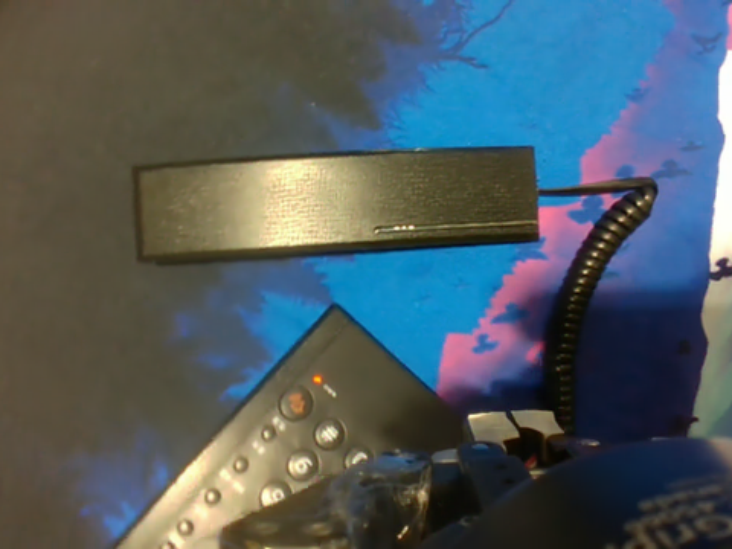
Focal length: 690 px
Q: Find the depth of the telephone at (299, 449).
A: around 31.5 cm
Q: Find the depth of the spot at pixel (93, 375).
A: around 35.2 cm
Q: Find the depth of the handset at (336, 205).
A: around 31.7 cm
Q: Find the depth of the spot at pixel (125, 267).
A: around 35.3 cm
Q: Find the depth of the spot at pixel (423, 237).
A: around 31.8 cm
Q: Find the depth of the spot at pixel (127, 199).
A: around 35.4 cm
